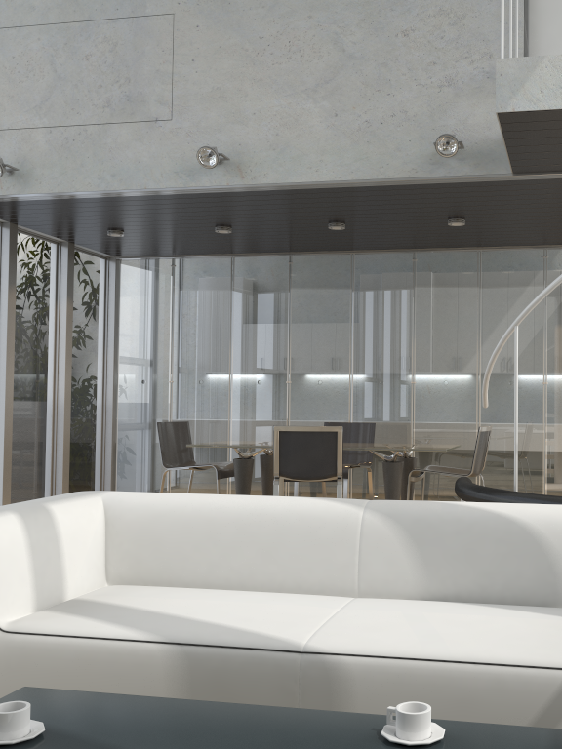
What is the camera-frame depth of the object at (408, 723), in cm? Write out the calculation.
Opposite edges: (386, 720), (430, 720)
Actual size across the view ≈ 9.3 cm
Apparent size = 430 - 386 = 44 px
Focal length ≈ 870 px
Distance from the camera = focal length * actual size / apparent size = 870 * 9.3 / 44 = 183.9 cm
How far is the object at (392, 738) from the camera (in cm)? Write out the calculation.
Opposite edges: (381, 736), (445, 732)
Actual size across the view ≈ 13.3 cm
Apparent size = sqrt((445 - 381)^2 + (736 - 732)^2) = 64 px
Distance from the camera = focal length * actual size / apparent size = 870 * 13.3 / 64 = 180.8 cm
